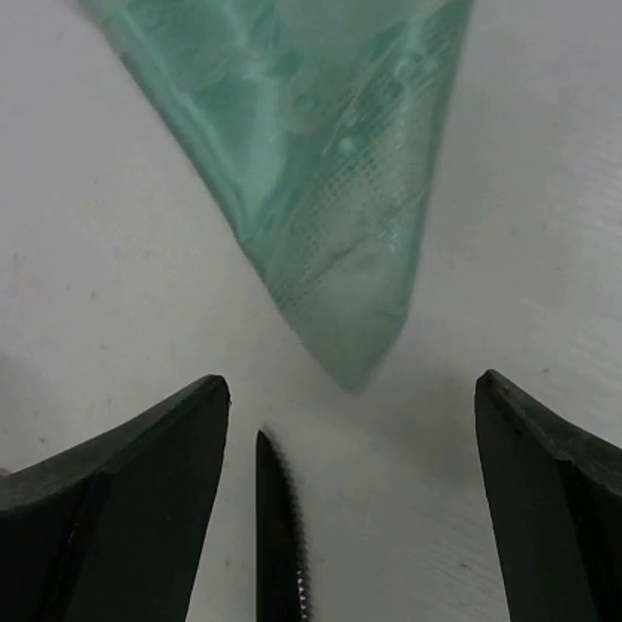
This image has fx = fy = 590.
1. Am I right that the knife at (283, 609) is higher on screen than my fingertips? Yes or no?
No.
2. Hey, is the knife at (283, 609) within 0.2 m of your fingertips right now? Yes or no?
Yes.
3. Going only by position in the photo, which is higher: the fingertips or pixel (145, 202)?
Pixel (145, 202).
